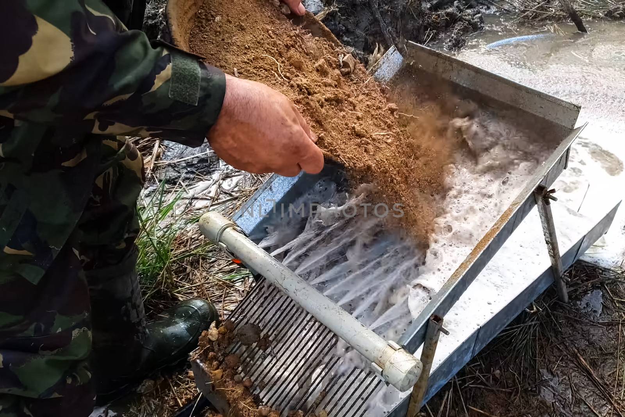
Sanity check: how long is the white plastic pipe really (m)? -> around 0.384 m
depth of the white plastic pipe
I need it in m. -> around 0.993 m
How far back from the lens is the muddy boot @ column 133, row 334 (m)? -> around 1.215 m
